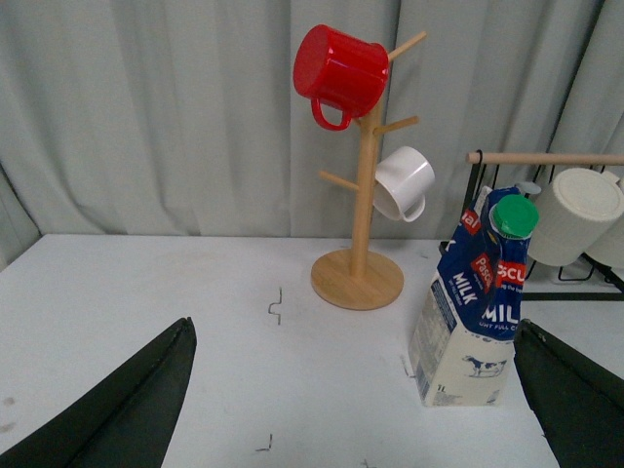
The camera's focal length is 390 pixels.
fingertip plane to the red mug at (341,70):
29.4 centimeters.
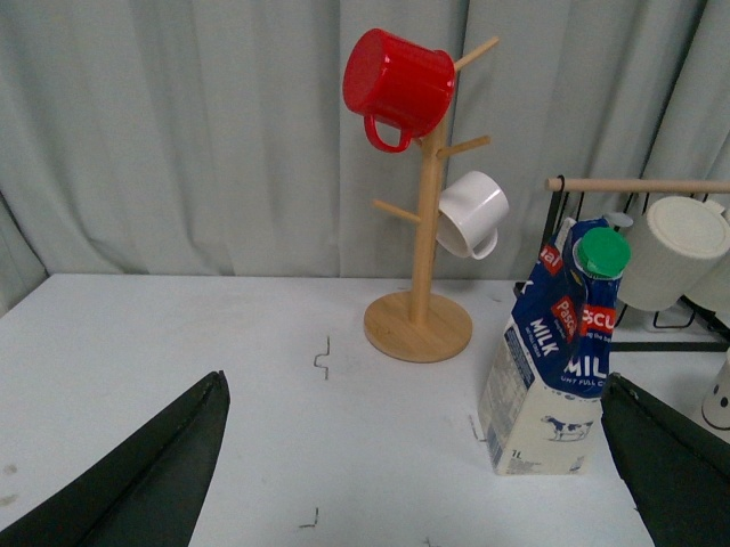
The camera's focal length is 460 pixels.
fingertip plane to the red mug at (399,82):
29.3 centimeters.
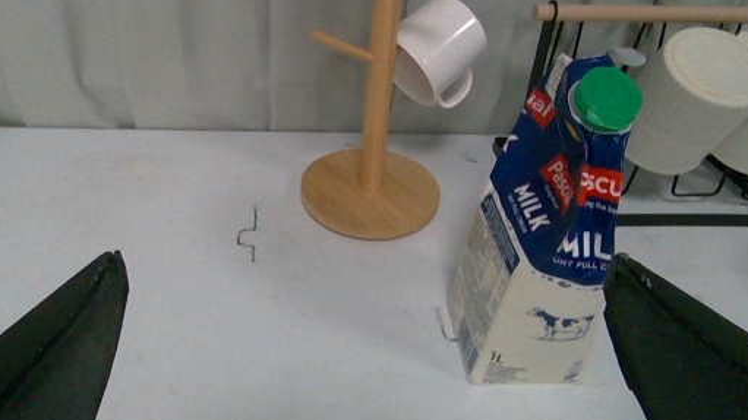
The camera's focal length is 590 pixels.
fingertip plane to the small white mug at (442,38):
35.4 centimeters.
